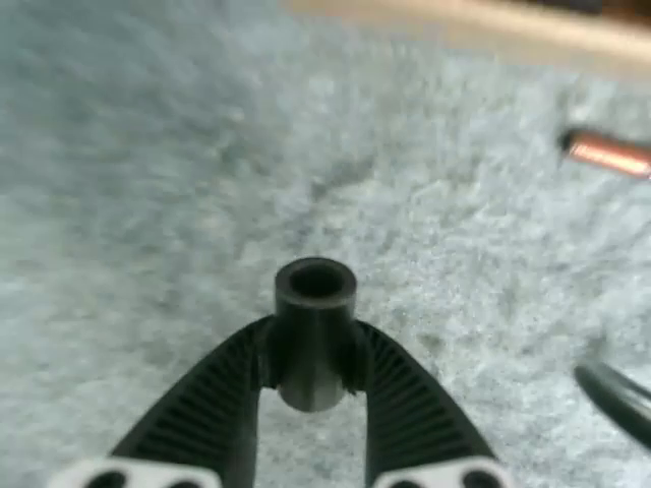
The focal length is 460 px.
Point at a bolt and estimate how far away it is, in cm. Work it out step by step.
Position in the image: (609, 155)
Edges: (602, 166), (610, 137)
Apparent size = sqrt((610 - 602)**2 + (166 - 137)**2) = 30 px
Actual size ~ 1.1 cm
Depth = focal length * actual size / apparent size = 460 * 1.1 / 30 = 16.9 cm
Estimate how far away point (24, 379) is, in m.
0.215
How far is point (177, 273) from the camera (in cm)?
19.3
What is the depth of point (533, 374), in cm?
19.8
